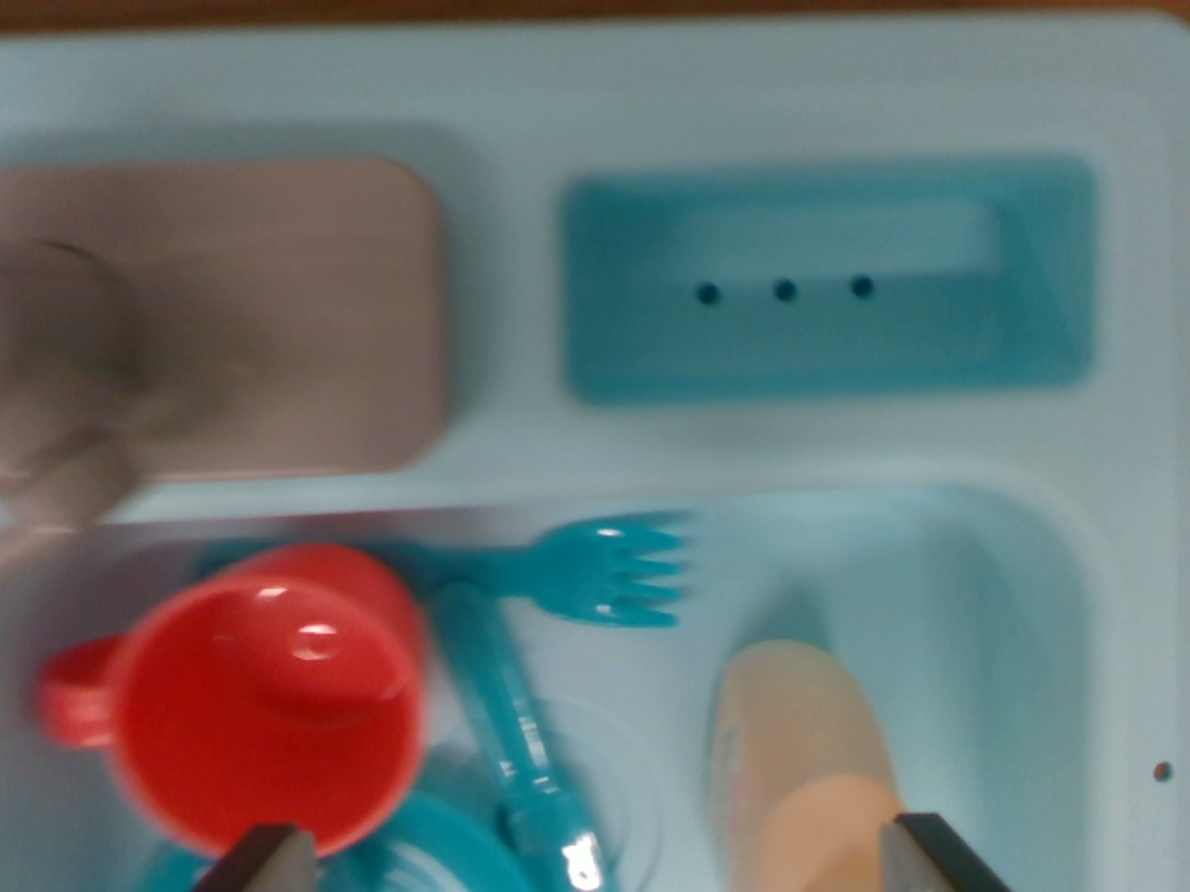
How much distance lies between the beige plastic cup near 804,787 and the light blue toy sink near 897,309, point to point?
about 98 millimetres
